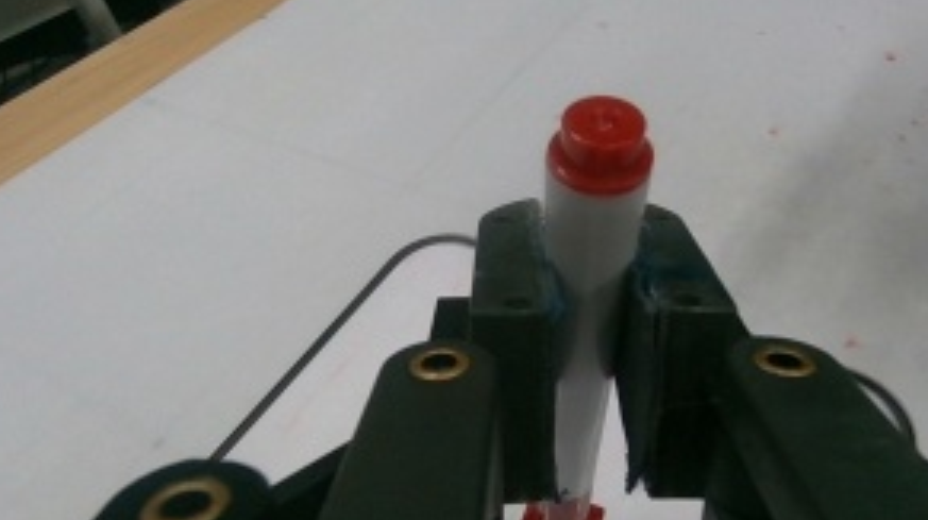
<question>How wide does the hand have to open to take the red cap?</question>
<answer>0.5 inches</answer>
